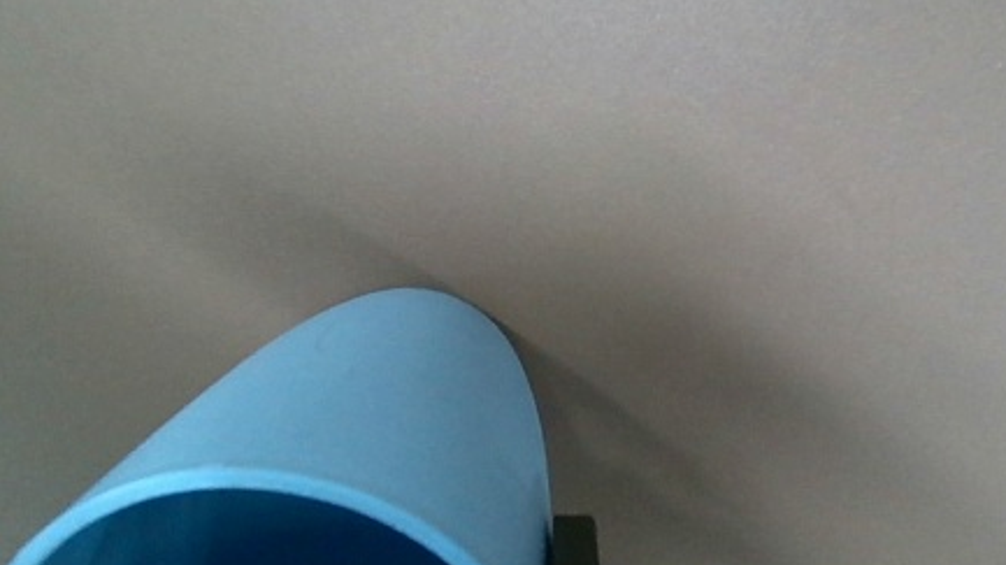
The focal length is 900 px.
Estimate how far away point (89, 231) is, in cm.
21.8
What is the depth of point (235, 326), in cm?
22.3
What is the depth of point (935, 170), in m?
0.218
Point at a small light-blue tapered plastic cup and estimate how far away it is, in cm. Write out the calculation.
Pixel: (351, 484)
Edge pixels: (47, 526), (546, 533)
Apparent size = sqrt((546 - 47)^2 + (533 - 526)^2) = 499 px
Real size: about 7.2 cm
Distance = focal length * real size / apparent size = 900 * 7.2 / 499 = 13.0 cm
